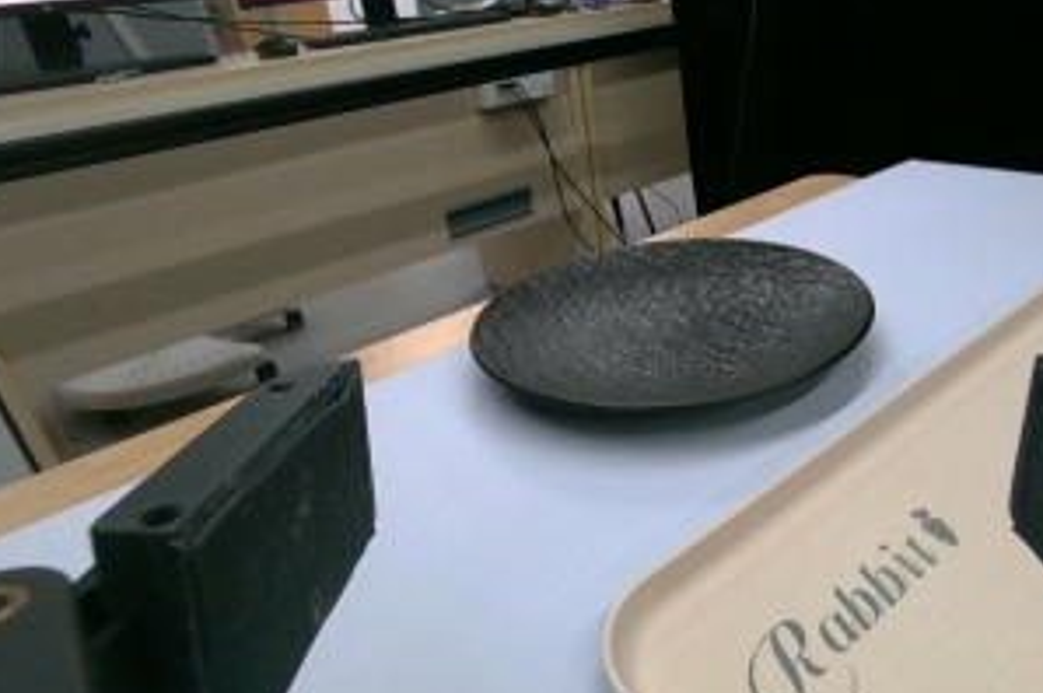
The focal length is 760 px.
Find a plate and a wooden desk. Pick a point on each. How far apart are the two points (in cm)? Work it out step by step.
Plate: at (673, 316), depth ≈ 42.9 cm
Wooden desk: at (215, 124), depth ≈ 98.9 cm
Offset across the image ≈ 61.9 cm
Depth offset = 98.9 - 42.9 = 56.0 cm
Distance = sqrt(offset across the image^2 + depth offset^2) = sqrt(61.9^2 + 56.0^2) = 83.5 cm
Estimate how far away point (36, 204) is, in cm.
116.9
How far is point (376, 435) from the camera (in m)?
0.364
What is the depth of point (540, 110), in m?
1.713
